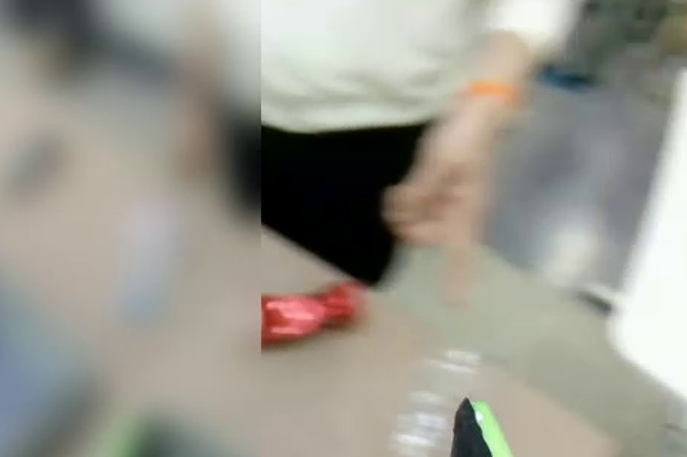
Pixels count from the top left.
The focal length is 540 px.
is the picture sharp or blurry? blurry
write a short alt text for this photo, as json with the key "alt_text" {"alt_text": "blurry view of a person in a pale top reaching down near a table with a shiny red item on it"}
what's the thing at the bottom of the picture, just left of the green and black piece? a clear plastic bottle
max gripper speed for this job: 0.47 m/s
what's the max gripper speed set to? 0.47 m/s
Is the width of the thing at pixel <309, 315> above 0.02 metres? Write 1 for yes and 0 for no. 1
